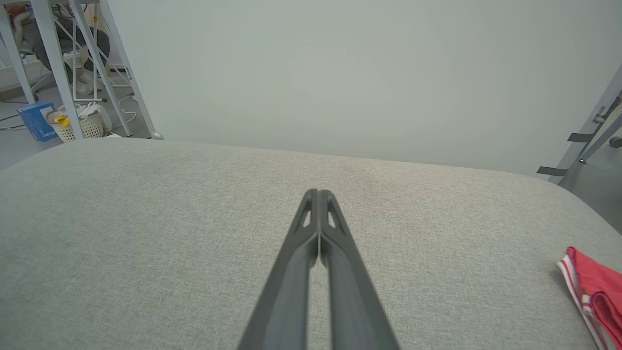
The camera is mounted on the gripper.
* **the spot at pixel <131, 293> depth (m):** 0.213
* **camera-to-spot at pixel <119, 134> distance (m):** 1.255
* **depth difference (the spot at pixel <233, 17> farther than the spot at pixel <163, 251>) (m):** 0.263
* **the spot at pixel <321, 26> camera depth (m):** 0.475
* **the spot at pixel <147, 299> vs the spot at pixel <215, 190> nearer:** spot at pixel <147, 299>
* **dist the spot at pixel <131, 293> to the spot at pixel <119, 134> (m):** 1.383
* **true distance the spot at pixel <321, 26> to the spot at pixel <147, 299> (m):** 0.516
